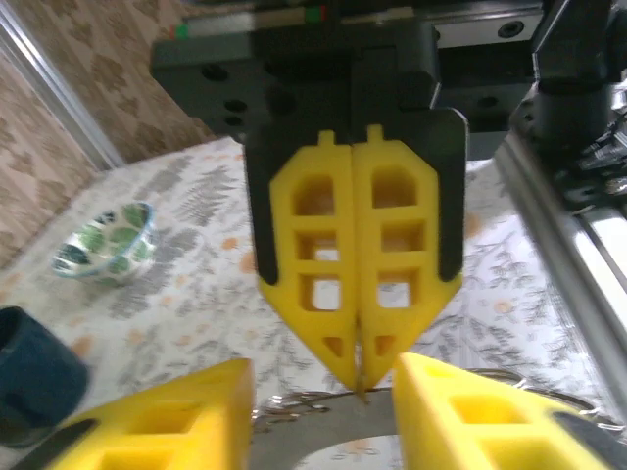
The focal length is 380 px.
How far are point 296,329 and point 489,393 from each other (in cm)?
4.6

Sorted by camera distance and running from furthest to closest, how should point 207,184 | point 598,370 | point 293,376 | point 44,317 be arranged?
1. point 207,184
2. point 44,317
3. point 293,376
4. point 598,370

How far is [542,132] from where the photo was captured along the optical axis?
0.36 metres

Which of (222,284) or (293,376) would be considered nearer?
(293,376)

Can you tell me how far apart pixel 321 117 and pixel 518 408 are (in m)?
0.07

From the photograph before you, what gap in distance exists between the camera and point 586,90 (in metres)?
0.31

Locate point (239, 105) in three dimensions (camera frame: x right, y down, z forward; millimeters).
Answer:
(-22, -37, 108)

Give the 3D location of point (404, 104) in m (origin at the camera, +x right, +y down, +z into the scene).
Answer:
(0.020, -0.030, 0.088)

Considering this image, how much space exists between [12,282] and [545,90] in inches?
27.67

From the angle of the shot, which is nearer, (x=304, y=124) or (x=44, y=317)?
(x=304, y=124)

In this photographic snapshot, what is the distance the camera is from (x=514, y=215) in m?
0.33

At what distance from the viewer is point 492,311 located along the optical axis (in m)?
0.27

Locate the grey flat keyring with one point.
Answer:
(323, 435)

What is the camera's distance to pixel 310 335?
96mm

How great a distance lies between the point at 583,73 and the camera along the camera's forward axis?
0.971ft

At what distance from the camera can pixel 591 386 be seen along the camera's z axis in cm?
21.7

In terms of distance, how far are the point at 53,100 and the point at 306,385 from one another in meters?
0.75

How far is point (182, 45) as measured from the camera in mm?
96
